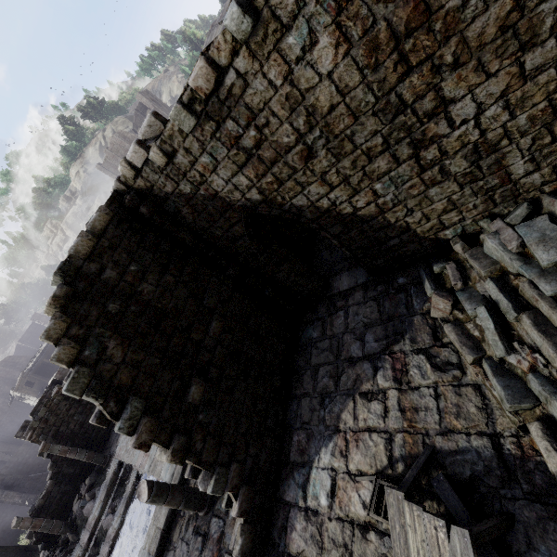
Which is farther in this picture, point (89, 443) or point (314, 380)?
point (89, 443)

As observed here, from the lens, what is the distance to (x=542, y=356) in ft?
14.7

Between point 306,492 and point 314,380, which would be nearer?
point 306,492

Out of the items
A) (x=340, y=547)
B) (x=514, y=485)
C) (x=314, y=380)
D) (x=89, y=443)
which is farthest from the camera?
(x=89, y=443)

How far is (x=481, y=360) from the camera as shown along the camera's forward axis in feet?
17.9

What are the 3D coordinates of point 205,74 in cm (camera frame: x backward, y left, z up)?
(-490, 121, 339)

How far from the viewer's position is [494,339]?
198 inches

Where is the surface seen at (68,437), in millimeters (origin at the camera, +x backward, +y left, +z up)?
(-20621, 14377, -10869)

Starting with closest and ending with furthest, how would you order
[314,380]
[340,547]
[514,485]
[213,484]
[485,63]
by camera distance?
[485,63] → [514,485] → [340,547] → [213,484] → [314,380]

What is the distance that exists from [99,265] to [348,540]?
7.81 m

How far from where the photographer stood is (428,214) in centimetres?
646

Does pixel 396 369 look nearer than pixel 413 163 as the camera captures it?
No

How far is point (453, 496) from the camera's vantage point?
475 cm

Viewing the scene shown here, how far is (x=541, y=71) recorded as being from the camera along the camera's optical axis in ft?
13.3

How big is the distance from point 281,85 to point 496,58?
307 centimetres

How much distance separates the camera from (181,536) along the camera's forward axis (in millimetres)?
9914

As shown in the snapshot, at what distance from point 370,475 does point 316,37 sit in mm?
7464

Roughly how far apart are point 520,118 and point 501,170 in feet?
3.14

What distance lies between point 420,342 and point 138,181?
304 inches

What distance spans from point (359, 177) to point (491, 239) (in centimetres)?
272

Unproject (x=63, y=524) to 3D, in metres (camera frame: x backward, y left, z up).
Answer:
(-17.17, 12.19, -13.97)

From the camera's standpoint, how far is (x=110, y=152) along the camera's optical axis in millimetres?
71682

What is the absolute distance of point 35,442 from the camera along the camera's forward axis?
19.6 metres
